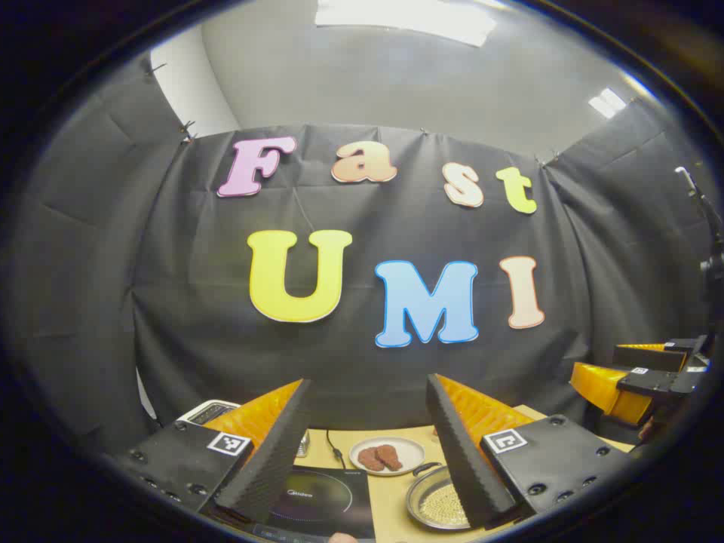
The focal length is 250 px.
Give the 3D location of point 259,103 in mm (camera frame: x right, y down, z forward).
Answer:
(-878, -1621, 1422)

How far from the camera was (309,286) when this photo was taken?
739mm

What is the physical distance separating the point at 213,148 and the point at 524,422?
4.232 feet

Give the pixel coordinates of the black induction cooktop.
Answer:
(320, 502)

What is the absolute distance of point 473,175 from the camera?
2.915 ft

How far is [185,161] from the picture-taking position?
771 mm

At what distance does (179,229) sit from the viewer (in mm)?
697

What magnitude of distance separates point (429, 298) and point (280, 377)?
56.2 cm

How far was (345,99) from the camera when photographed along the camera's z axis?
146.5 centimetres

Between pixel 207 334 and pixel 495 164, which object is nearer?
pixel 207 334

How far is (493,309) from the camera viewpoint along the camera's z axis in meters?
0.74

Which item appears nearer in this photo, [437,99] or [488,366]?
[488,366]

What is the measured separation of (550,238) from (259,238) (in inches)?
47.14

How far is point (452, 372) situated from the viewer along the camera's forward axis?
0.70 metres

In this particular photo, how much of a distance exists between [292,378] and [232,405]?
0.22 meters

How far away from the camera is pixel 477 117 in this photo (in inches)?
57.36

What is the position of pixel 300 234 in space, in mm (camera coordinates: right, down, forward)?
(-203, -140, 768)

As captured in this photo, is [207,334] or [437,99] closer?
[207,334]
